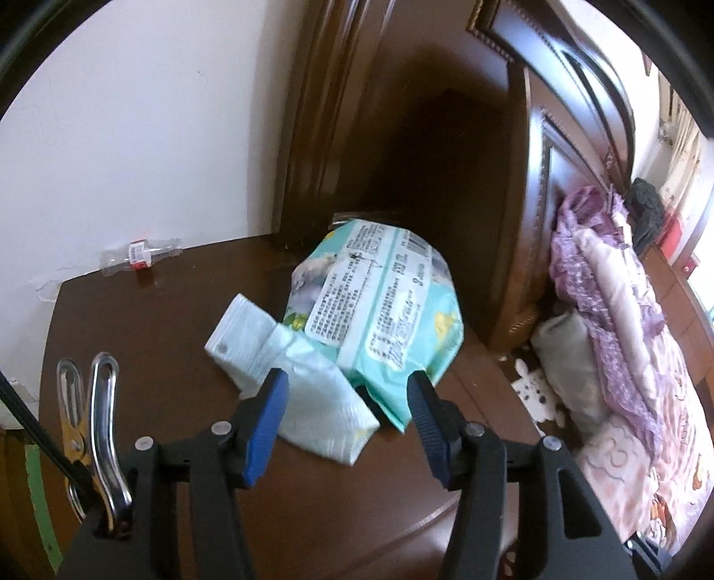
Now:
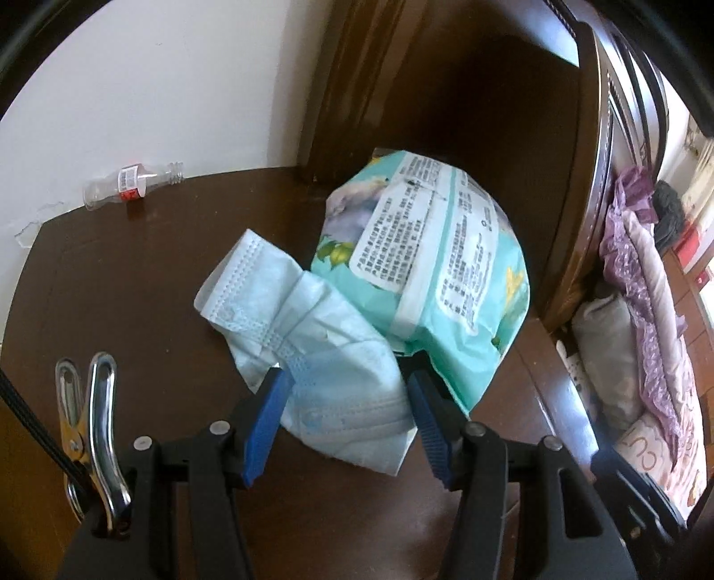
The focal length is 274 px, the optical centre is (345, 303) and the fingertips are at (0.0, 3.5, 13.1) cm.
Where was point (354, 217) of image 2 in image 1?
[309, 291]
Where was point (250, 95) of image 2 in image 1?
[228, 181]
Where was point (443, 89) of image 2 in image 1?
[388, 154]
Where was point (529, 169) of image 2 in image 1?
[467, 217]
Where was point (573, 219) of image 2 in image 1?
[506, 258]
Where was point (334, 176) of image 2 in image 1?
[301, 242]
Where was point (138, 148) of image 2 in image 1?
[143, 226]
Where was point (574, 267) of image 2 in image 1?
[514, 298]
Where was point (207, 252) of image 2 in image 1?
[204, 314]
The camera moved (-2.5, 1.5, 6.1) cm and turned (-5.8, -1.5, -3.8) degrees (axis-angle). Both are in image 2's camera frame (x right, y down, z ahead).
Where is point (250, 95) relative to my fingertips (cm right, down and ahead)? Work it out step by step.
In image 1: (228, 181)
Lens distortion: too large to triangulate
Depth ~ 16.6 cm
Right of the camera ~ -7.8 cm
Down from the camera ~ -17.1 cm
From the fingertips = (right, down, depth) - fingertips = (-7.8, -17.1, 16.6) - (0.0, 3.5, 13.1) = (-7.8, -20.6, 3.5) cm
Between the fingers? no
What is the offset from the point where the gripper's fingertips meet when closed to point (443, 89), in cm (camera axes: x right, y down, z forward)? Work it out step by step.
In image 1: (388, 154)
Lens distortion: too large to triangulate
Depth ~ 18.6 cm
Right of the camera ~ 9.2 cm
Down from the camera ~ -20.3 cm
From the fingertips = (right, down, depth) - fingertips = (9.2, -20.3, 18.6) - (0.0, 3.5, 13.1) = (9.2, -23.8, 5.5) cm
Between the fingers? no
